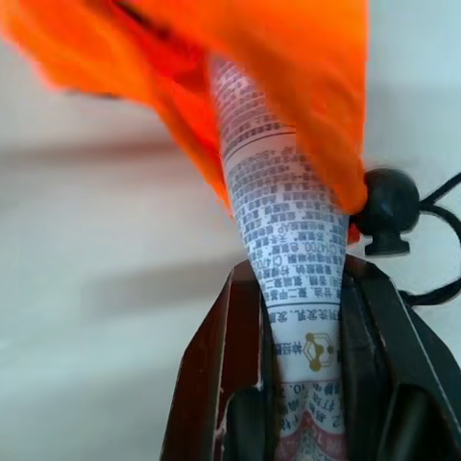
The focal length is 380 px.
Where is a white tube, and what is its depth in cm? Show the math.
Location: (291, 225)
Edge pixels: (251, 263), (345, 246)
Size in the image = √((345 - 251)² + (263 - 246)²) = 96 px
Actual size ≈ 1.8 cm
Distance = focal length · actual size / size in the image = 380 · 1.8 / 96 = 7.1 cm
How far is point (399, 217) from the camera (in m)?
0.081
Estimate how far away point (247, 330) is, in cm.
6.4
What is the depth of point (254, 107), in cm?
8.0
